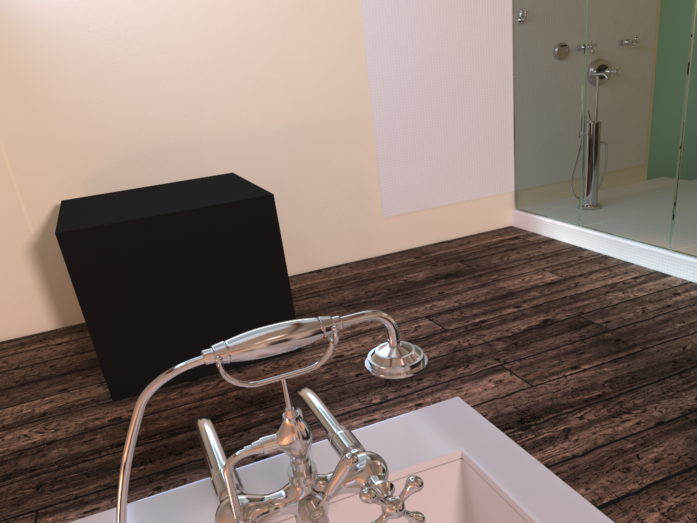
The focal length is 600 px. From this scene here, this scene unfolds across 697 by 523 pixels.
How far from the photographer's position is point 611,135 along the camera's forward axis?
346cm

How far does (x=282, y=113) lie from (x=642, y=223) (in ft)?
7.12

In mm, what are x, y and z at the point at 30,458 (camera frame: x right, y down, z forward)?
(-1202, 655, 2283)

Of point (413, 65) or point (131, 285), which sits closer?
point (131, 285)

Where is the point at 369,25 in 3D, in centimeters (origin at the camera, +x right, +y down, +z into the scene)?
(13, -157, 365)

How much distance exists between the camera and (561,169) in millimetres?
3899

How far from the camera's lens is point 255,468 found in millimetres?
1000

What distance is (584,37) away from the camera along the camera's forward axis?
11.4 feet

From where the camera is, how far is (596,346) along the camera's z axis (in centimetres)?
262

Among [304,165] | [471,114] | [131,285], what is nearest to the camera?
[131,285]

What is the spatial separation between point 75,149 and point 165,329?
1.31 metres

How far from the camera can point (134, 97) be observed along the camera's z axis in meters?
3.27

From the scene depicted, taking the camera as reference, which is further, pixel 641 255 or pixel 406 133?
pixel 406 133

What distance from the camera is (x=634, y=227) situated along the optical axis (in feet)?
11.4

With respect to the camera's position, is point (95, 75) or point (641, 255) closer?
point (95, 75)

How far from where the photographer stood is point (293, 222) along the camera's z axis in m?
3.84

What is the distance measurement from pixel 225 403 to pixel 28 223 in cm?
164

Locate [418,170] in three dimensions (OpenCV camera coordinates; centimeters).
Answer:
(47, -77, 406)

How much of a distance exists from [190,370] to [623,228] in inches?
101

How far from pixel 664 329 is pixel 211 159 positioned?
8.34 ft

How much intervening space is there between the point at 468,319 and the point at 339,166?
139 centimetres

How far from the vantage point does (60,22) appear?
3.04 meters

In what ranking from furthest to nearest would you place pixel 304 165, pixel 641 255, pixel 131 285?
pixel 304 165, pixel 641 255, pixel 131 285
